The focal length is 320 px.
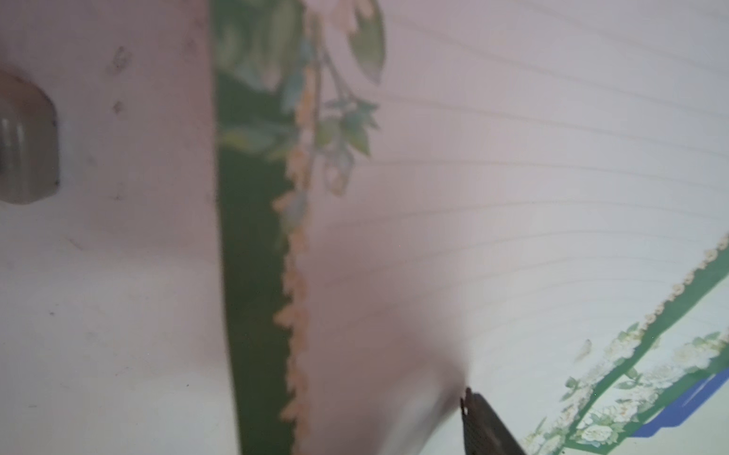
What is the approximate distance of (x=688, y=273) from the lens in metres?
0.096

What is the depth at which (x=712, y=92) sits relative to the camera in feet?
0.214

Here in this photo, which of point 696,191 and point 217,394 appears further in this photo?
point 217,394

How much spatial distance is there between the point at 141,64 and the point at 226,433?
0.172 metres

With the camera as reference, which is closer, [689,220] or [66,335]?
[689,220]

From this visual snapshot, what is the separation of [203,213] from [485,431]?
98 millimetres

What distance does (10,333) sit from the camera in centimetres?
13.6

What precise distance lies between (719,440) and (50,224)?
1.146 ft

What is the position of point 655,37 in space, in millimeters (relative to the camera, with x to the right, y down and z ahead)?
(58, -35, 60)

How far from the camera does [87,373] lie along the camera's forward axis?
0.491ft

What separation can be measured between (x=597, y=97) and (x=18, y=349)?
0.220 metres

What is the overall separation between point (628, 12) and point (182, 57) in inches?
3.81

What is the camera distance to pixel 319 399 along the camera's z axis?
0.118 m

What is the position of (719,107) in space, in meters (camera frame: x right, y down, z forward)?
(0.081, -0.026, 0.067)

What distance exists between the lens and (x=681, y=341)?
122 mm

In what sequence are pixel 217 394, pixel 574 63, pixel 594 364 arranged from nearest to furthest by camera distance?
pixel 574 63, pixel 594 364, pixel 217 394

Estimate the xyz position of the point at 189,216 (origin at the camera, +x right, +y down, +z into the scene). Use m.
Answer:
(-0.055, -0.003, 0.105)

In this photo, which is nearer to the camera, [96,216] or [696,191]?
[696,191]

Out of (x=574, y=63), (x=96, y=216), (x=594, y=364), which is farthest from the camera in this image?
(x=594, y=364)

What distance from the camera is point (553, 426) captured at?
15.9cm

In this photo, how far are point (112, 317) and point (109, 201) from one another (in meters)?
0.052

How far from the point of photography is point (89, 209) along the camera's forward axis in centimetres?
10.5

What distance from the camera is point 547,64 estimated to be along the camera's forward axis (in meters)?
0.059
